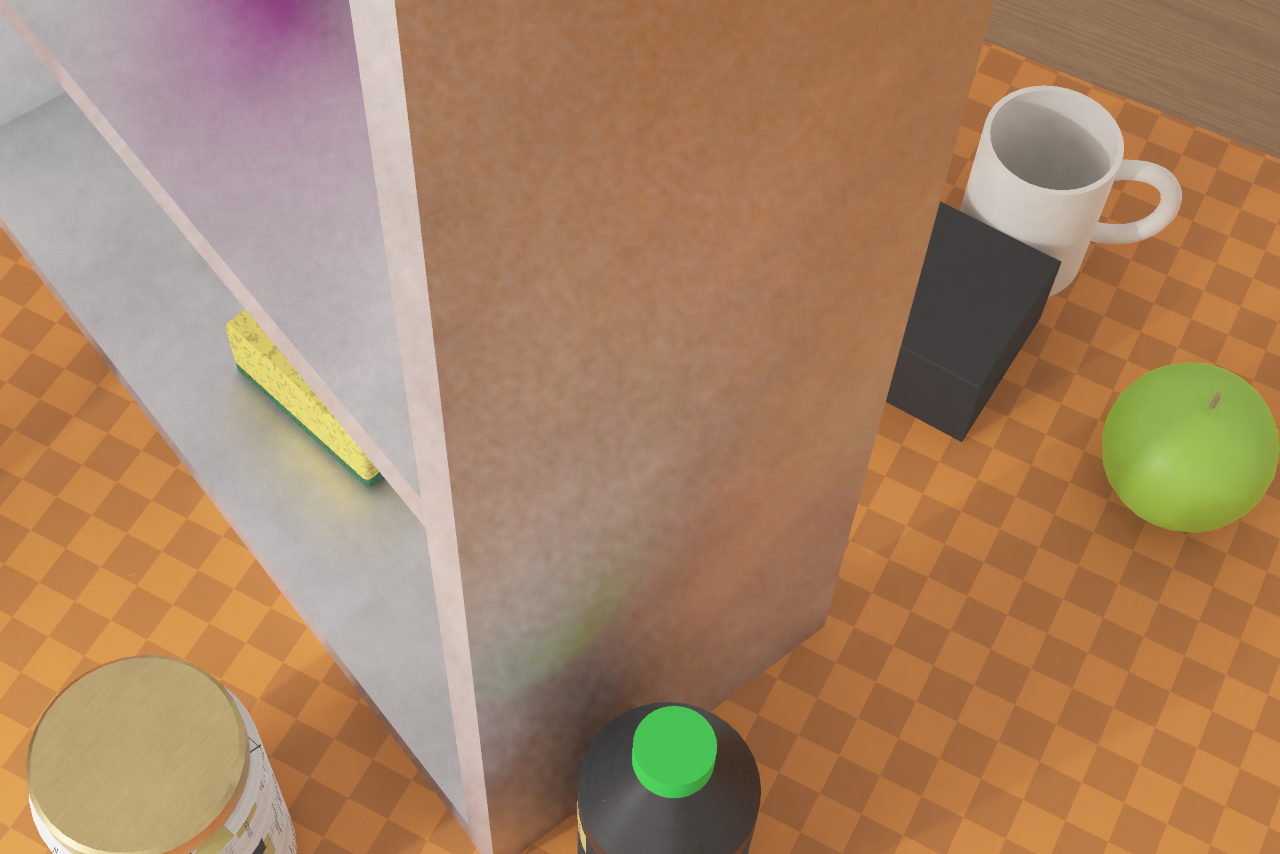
Question: How far does the bottle near <667, 785> lie from the point of view of this shot, in mm? Just the number.
Answer: 666

Question: At what distance from the camera does point <29, 716> appear, in mm? Just the number.
Answer: 822

Question: What distance separates point <403, 583> from the jar near <153, 766>, in mm? Just the number.
Answer: 184

Question: Which is more close to camera, the mug near <1059, 158> or the jar near <153, 766>?
Answer: jar

Question: Which one is more distant from the lens: point <945, 149> or the box near <967, 320>?
Answer: box near <967, 320>

Question: Distance between point <1110, 414> and point <945, 149> please
Give it in mm. Just the number.
Answer: 342

